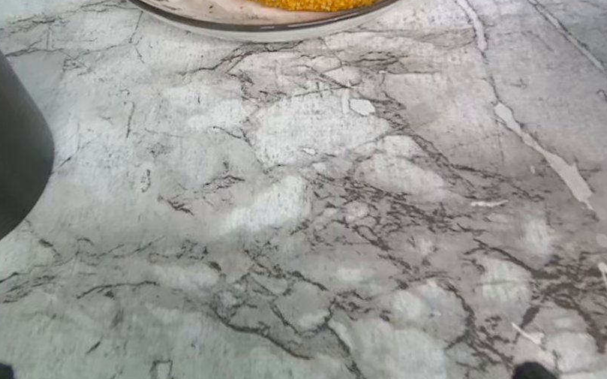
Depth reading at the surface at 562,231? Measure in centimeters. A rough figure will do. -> 20 cm.
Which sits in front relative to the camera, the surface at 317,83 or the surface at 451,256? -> The surface at 451,256.
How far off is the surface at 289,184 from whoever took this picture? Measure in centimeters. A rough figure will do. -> 20 cm.
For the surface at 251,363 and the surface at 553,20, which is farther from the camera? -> The surface at 553,20.
